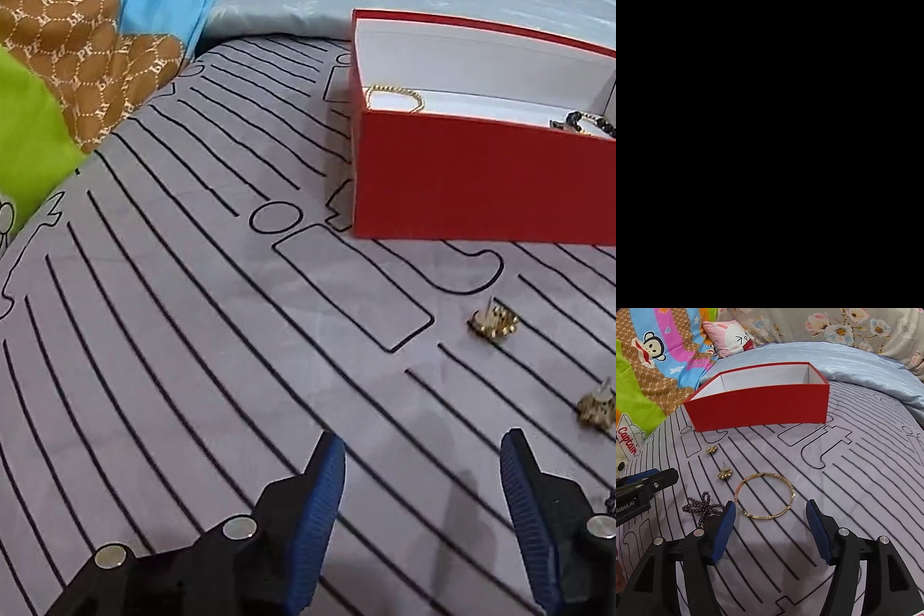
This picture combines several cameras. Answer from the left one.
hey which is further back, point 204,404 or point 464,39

point 464,39

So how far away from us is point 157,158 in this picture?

0.262 m

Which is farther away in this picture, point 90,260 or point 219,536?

point 90,260

